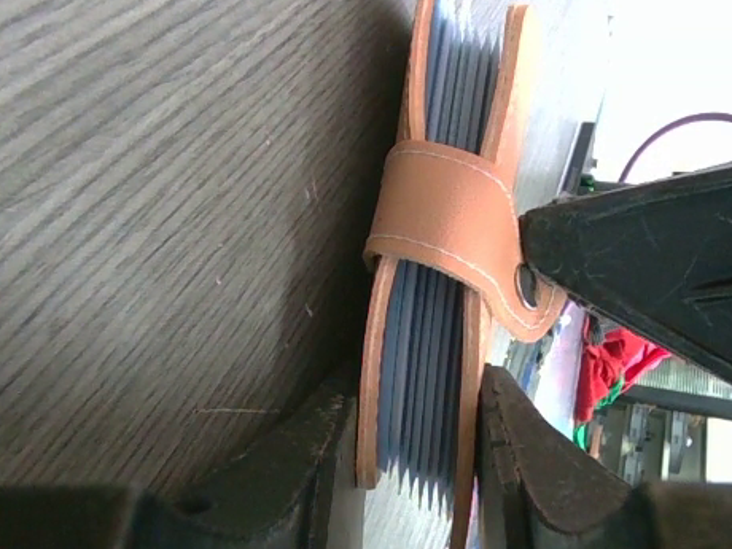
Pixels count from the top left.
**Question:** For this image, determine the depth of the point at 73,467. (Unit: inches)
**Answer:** 3.3

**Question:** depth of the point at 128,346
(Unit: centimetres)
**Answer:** 9.0

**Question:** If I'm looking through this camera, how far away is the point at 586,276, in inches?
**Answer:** 5.5

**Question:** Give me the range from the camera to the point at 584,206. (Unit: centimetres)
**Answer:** 13.8

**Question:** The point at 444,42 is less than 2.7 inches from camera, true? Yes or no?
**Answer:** no

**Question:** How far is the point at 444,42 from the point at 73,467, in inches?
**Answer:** 4.1

